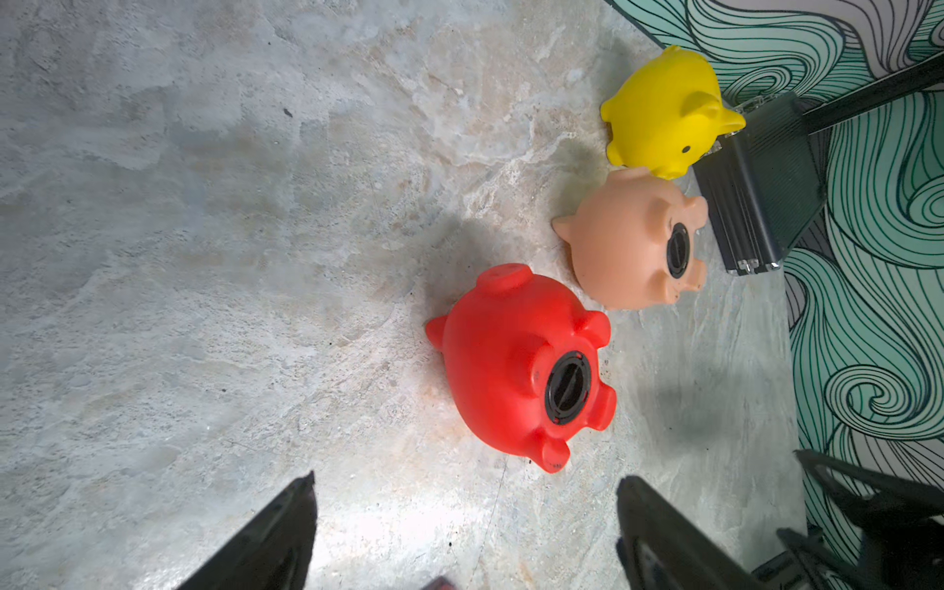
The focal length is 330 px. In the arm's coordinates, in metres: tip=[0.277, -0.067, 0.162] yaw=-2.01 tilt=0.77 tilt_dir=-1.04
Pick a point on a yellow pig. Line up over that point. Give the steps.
Yellow pig: pixel (666, 115)
Where the gripper would land: (357, 409)
Error right in the picture ≈ 0.272 m
Error up in the picture ≈ 0.255 m
Picture right, in the arm's axes = (cos(yaw), sin(yaw)) = (cos(-2.01), sin(-2.01)) = (-0.425, -0.905)
Picture up, in the arm's axes = (-sin(yaw), cos(yaw)) = (0.905, -0.425)
Move = error right × picture right + error up × picture up = 0.272 × (-0.425, -0.905) + 0.255 × (0.905, -0.425) = (0.115, -0.355) m
Target = tip + move = (0.277, -0.067) + (0.115, -0.355) = (0.392, -0.422) m
Length of the move = √(0.115² + (-0.355)²) = 0.373 m
Lined up to begin with (within 0.02 m)? 0.373 ≥ 0.02, so no
